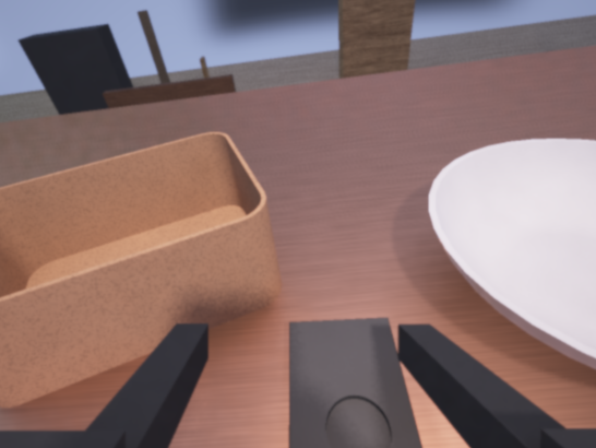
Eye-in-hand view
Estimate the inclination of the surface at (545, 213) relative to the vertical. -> 58 degrees
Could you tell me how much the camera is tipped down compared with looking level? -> 40 degrees
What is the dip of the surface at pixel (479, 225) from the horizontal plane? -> 37 degrees
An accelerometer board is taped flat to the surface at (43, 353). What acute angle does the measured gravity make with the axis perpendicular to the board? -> 90 degrees
